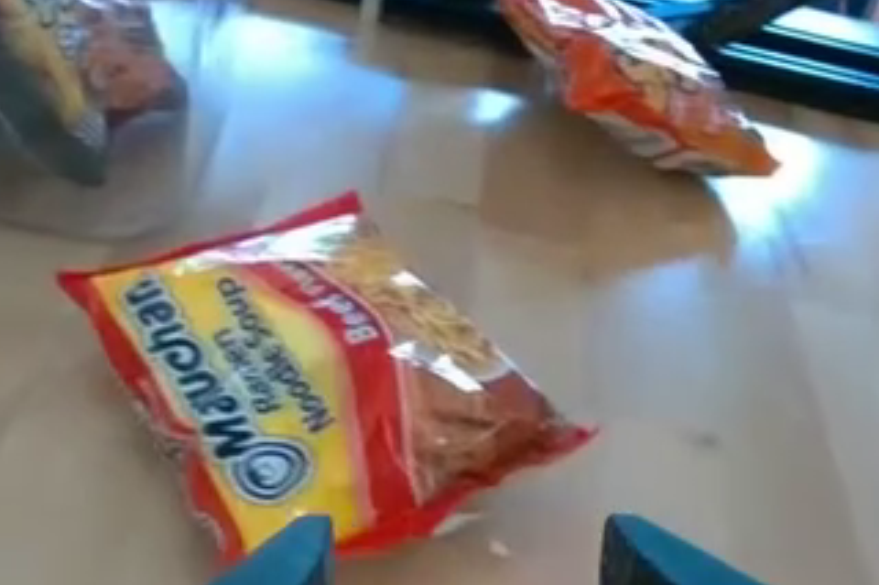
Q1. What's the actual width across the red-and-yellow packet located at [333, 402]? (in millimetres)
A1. 100 millimetres

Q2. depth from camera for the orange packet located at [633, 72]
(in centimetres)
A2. 40.5 centimetres

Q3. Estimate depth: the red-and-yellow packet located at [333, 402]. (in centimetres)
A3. 25.9 centimetres

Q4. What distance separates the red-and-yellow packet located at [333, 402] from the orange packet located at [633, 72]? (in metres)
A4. 0.245 metres

